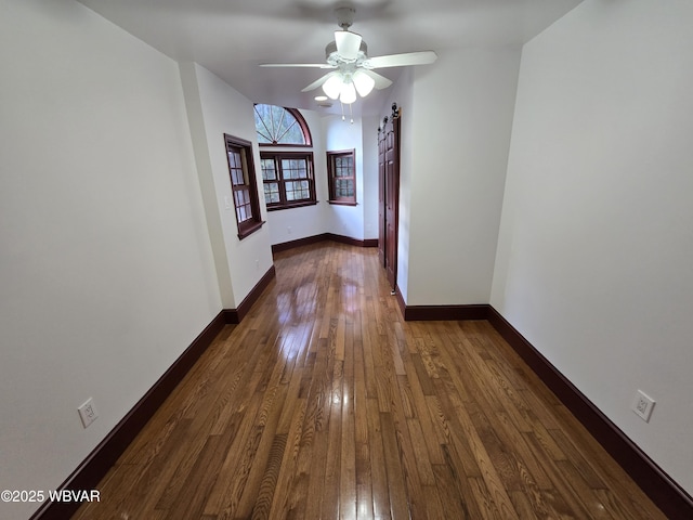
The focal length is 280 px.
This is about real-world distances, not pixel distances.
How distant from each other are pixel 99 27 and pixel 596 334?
3270 millimetres

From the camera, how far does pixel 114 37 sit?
5.36 feet

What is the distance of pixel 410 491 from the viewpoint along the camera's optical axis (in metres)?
1.31

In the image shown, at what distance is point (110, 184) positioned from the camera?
156 cm

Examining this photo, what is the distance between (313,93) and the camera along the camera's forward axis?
323 cm

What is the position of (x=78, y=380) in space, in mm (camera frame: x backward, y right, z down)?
(-1335, -1301, 586)

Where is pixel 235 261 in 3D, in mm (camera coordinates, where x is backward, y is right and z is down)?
(-2914, -1176, 17)

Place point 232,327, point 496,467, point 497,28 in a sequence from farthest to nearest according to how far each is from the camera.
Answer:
point 232,327, point 497,28, point 496,467

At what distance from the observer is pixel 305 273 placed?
14.2 feet

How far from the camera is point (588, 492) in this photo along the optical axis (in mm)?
1273

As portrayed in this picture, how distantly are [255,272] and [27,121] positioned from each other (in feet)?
8.08

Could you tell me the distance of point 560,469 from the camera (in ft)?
4.52

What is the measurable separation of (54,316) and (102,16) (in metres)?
1.66

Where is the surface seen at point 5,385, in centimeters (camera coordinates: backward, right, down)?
(-105, -130, 48)

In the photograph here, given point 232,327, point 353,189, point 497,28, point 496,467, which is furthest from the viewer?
point 353,189

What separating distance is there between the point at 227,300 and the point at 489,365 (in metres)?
2.48

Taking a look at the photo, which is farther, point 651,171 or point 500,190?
point 500,190

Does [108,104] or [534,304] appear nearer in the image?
[108,104]

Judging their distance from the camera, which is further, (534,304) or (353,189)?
(353,189)

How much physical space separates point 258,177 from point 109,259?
2.46 m

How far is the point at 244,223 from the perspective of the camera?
345 centimetres

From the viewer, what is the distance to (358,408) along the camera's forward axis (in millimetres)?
1784

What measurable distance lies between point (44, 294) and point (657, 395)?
2.75 m
